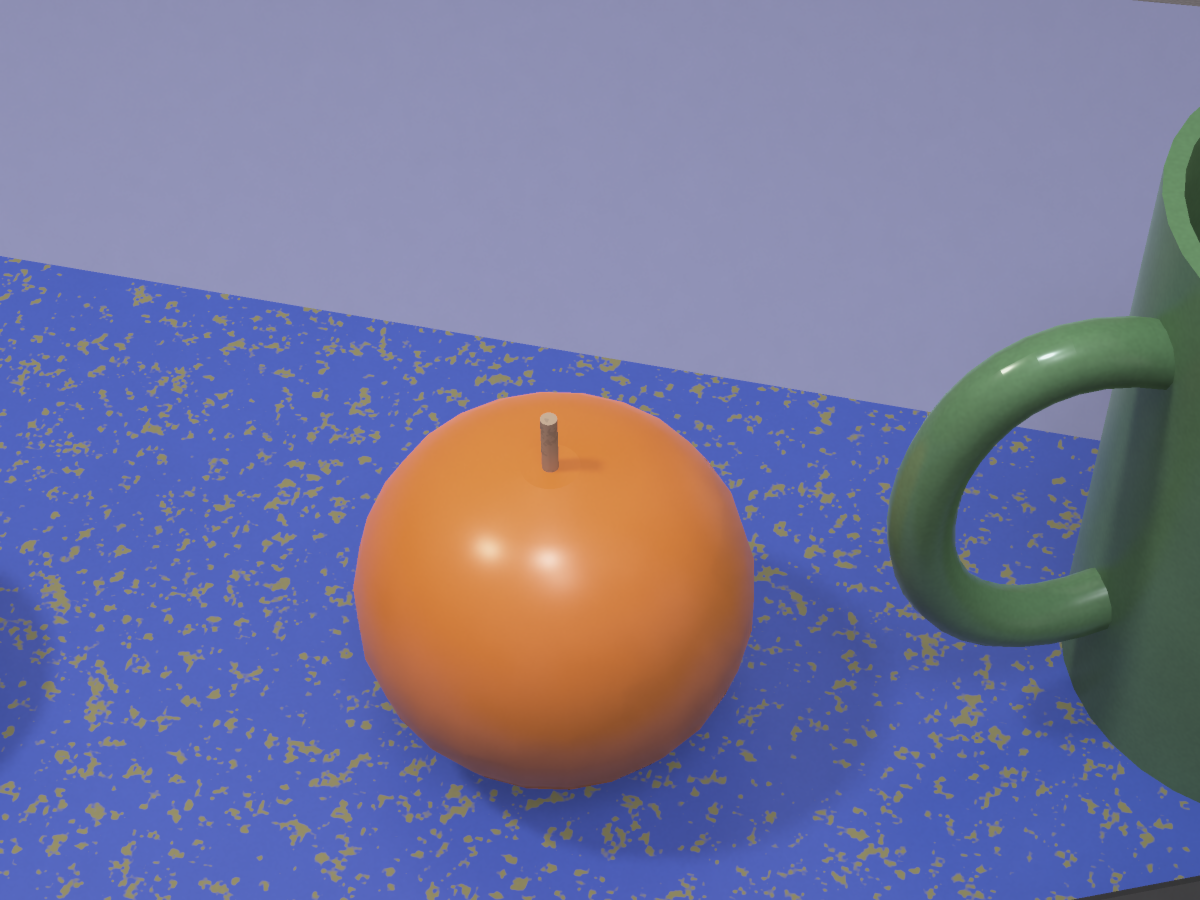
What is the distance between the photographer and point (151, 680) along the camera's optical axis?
37.4 centimetres

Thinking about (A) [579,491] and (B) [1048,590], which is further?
(B) [1048,590]

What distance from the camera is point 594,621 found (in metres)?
0.320

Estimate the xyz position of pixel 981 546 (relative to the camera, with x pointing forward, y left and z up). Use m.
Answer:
(0.392, -0.067, -0.017)

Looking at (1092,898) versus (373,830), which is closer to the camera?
(1092,898)

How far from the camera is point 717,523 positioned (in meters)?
0.334

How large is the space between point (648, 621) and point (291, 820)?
0.073m

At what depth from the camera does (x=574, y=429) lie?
1.097ft

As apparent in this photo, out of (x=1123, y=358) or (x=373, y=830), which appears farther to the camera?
(x=373, y=830)

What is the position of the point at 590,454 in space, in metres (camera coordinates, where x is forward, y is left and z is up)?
(0.330, 0.001, -0.001)

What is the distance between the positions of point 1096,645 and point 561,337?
123 millimetres

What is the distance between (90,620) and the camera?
0.382 meters

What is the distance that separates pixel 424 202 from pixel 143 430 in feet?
0.259

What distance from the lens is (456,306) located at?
434mm

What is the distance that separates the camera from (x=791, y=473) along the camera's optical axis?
403 millimetres

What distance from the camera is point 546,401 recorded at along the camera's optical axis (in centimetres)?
34.2

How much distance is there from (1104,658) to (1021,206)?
12.6cm

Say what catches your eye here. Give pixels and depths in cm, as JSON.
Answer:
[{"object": "mug", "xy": [1128, 506], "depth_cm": 33.3}]
